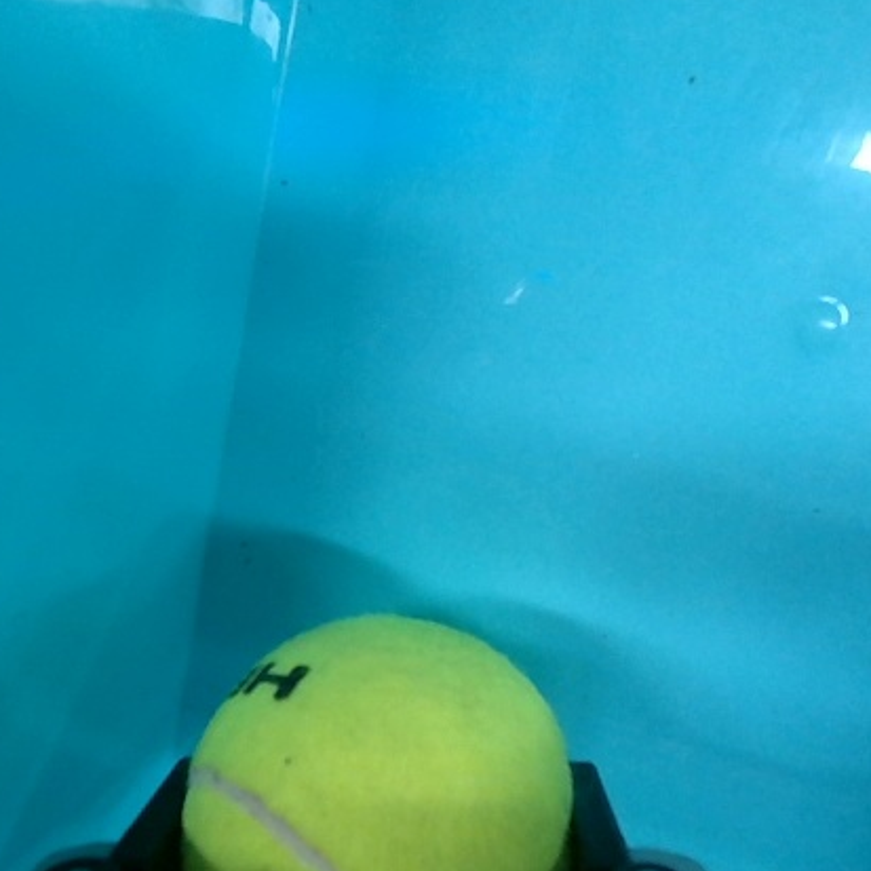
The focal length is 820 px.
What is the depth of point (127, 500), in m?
0.146
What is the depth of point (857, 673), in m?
0.176
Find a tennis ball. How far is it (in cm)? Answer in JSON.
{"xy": [378, 806], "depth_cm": 11.2}
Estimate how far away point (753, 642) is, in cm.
17.7
